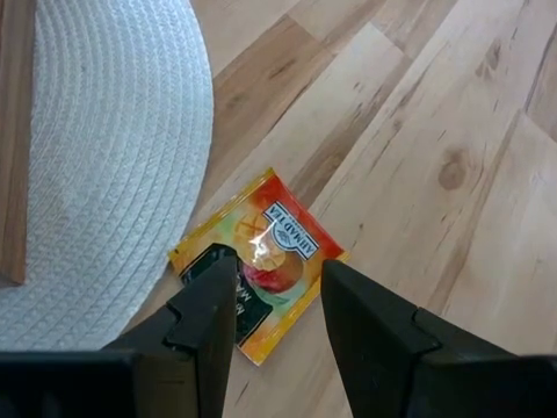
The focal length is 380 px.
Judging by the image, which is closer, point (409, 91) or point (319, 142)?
point (319, 142)

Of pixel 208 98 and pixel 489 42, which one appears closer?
pixel 208 98

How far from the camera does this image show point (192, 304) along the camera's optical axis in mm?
74

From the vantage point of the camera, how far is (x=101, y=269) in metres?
0.159

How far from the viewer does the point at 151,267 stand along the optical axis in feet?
0.549

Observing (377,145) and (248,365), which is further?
(377,145)

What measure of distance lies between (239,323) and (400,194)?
0.129 metres

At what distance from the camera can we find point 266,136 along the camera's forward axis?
214 millimetres

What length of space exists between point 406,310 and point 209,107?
16.3 cm

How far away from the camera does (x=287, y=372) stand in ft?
0.581

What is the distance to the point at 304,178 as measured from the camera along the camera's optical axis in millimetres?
215

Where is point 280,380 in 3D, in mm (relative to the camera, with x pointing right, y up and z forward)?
(1, -80, 175)

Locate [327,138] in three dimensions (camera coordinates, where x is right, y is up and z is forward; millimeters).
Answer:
(29, 42, 230)

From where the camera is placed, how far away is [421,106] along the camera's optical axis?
27.1cm

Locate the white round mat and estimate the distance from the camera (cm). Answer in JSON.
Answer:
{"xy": [111, 152], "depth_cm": 17.7}

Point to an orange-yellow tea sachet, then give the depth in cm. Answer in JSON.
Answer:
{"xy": [267, 249], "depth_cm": 19.1}

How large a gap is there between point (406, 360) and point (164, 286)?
0.421 feet

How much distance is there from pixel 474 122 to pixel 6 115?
29.0 centimetres

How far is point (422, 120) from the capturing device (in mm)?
267
